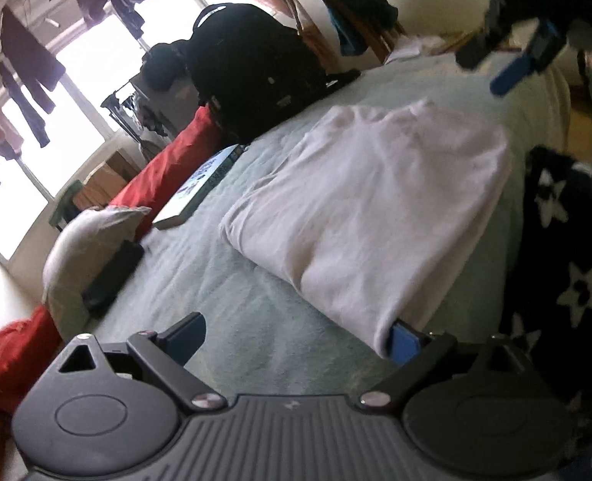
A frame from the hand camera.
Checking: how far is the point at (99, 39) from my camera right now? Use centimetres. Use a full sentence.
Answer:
Along the camera's viewing axis, the point at (99, 39) is 173 cm out.
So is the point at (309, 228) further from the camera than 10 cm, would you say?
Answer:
Yes.
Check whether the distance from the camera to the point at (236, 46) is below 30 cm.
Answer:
No.
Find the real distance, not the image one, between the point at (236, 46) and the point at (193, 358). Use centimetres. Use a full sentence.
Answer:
The segment joining the point at (236, 46) and the point at (193, 358) has a length of 78 cm.
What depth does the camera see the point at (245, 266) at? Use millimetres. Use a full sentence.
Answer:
From the viewpoint of this photo, the point at (245, 266) is 293 mm away.
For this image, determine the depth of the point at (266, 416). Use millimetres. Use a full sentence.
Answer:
From the lens, the point at (266, 416) is about 53 mm away.
